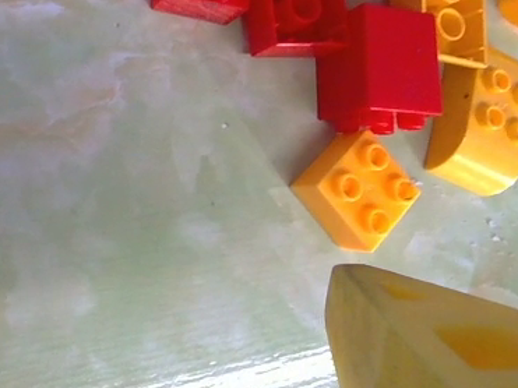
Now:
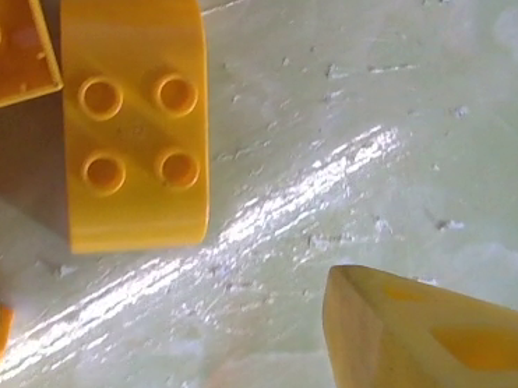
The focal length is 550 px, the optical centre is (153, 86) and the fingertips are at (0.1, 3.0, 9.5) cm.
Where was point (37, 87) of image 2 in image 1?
[476, 61]
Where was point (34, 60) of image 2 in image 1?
[476, 50]
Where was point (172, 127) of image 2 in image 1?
out of view
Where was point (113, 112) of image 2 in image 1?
[504, 90]
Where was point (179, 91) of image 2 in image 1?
out of view
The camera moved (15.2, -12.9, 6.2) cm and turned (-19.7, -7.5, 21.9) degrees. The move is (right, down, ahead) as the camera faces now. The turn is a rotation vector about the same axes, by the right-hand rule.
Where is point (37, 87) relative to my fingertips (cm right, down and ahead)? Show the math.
Same point in image 1: (476, 61)
Lens distortion: small
Corrected for the turn = (476, 61) rotated by (19.7, 7.5, -21.9) degrees = (550, -317)
Parallax in x = 550 − 37 = 513 px
Pixels from centre = 550 − 153 = 397 px
Depth = (focal length × move right − pixels from centre × move ahead) ÷ parallax = (550 × 15.2 − 397 × 6.2) ÷ 513 = (8360 − 2461.4) ÷ 513 = 5898.6 ÷ 513 = 11.5 cm
Right of the camera = (x − centre x) × depth ÷ focal length = (37 − 153) × 11.5 ÷ 550 = -2.4 cm
Down from the camera = (y − centre y) × depth ÷ focal length = (87 − 86) × 11.5 ÷ 550 = 0.0 cm
From the fingertips = (right, down, depth) − fingertips = (-2.4, 0.0, 11.5) − (0.1, 3.0, 9.5) = (-2.5, -3.0, 2.0) cm
Between the fingers? no
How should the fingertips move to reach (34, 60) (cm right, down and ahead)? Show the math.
Same point in image 1: (476, 50)
Lens distortion: small
Corrected for the turn = (476, 50) rotated by (19.7, 7.5, -21.9) degrees = (547, -332)
Parallax in x = 547 − 34 = 513 px
Pixels from centre = 547 − 153 = 394 px
Depth = (focal length × move right − pixels from centre × move ahead) ÷ parallax = (550 × 15.2 − 394 × 6.2) ÷ 513 = (8360 − 2442.8) ÷ 513 = 5917.2 ÷ 513 = 11.5 cm
Right of the camera = (x − centre x) × depth ÷ focal length = (34 − 153) × 11.5 ÷ 550 = -2.5 cm
Down from the camera = (y − centre y) × depth ÷ focal length = (60 − 86) × 11.5 ÷ 550 = -0.5 cm
From the fingertips = (right, down, depth) − fingertips = (-2.5, -0.5, 11.5) − (0.1, 3.0, 9.5) = (-2.6, -3.5, 2.0) cm
Between the fingers? no
